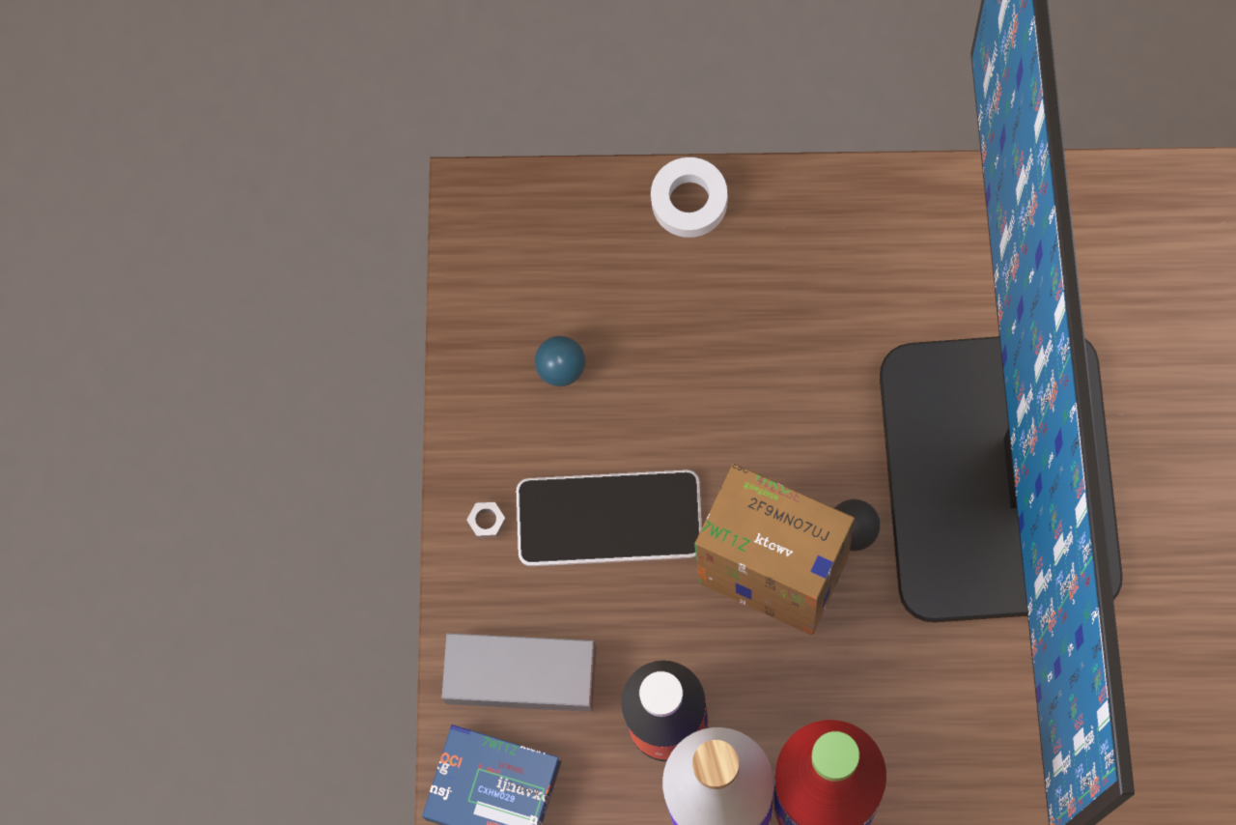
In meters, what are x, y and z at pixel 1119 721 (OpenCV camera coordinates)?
(0.284, 0.175, 1.515)

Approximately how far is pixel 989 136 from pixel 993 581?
1.136ft

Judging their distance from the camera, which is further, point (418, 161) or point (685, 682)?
point (418, 161)

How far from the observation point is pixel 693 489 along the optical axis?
2065 mm

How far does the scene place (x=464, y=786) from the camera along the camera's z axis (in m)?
1.996

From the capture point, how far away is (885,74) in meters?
3.038

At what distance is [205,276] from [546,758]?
117.7 centimetres

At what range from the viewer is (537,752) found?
78.73 inches

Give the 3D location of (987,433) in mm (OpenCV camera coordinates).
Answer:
(285, 16, 2062)

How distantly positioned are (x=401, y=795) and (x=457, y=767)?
0.886m

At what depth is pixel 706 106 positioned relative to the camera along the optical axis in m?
3.040

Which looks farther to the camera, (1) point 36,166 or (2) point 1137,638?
(1) point 36,166

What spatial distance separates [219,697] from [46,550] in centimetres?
25.8

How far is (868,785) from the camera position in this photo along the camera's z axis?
1.799 meters

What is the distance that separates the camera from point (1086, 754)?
5.361 feet

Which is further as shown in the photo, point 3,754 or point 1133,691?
point 3,754

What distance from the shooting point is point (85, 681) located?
2914 mm
